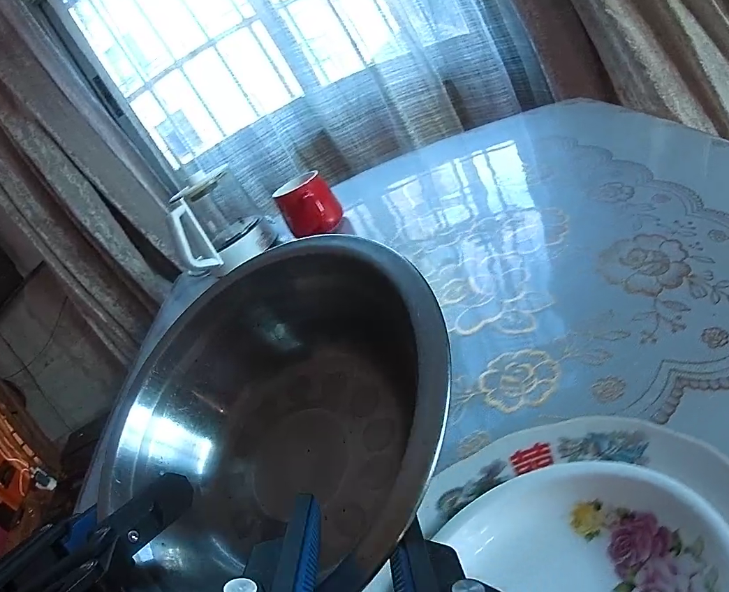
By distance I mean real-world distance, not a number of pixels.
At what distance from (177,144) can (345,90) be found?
2.113 feet

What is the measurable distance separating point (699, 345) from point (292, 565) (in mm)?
281

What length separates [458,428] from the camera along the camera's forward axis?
0.847 feet

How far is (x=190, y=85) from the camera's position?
1.234 m

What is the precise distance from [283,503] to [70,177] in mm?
1091

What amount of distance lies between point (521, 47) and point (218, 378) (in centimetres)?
111.6

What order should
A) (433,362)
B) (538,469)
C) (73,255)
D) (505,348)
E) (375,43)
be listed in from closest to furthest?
(433,362) → (538,469) → (505,348) → (375,43) → (73,255)

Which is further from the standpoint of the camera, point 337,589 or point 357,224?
point 357,224

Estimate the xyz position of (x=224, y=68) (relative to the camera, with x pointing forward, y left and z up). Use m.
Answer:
(1.222, 0.437, 0.775)

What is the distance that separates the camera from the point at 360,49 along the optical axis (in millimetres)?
946

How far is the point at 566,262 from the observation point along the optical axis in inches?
13.84

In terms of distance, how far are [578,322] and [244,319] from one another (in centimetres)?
23.1

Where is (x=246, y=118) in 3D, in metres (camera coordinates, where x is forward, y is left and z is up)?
(1.318, 0.377, 0.611)

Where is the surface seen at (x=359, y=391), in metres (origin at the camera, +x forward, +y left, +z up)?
(0.176, 0.002, -0.040)

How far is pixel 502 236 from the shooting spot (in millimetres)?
432

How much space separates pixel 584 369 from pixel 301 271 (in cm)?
19.0

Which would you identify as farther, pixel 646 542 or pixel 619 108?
pixel 619 108

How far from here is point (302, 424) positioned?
7.31 inches

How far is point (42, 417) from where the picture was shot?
138.7cm

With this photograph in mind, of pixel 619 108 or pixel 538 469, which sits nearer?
pixel 538 469

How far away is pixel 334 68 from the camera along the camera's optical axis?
1114 millimetres

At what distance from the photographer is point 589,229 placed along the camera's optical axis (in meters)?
0.379

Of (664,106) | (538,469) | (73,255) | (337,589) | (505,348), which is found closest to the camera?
(337,589)
